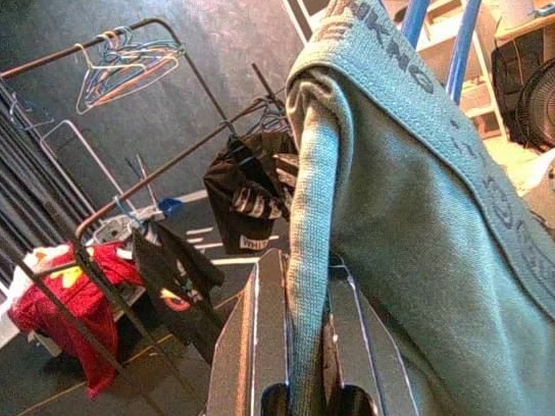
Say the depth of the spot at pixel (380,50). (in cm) approx. 11 centimeters
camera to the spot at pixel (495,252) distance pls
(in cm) approx. 13 centimeters
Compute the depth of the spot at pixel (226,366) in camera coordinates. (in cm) approx. 7 centimeters
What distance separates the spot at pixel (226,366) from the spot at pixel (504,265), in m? approx. 0.10 meters
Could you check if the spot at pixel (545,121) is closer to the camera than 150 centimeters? yes
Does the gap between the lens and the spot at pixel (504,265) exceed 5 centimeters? yes
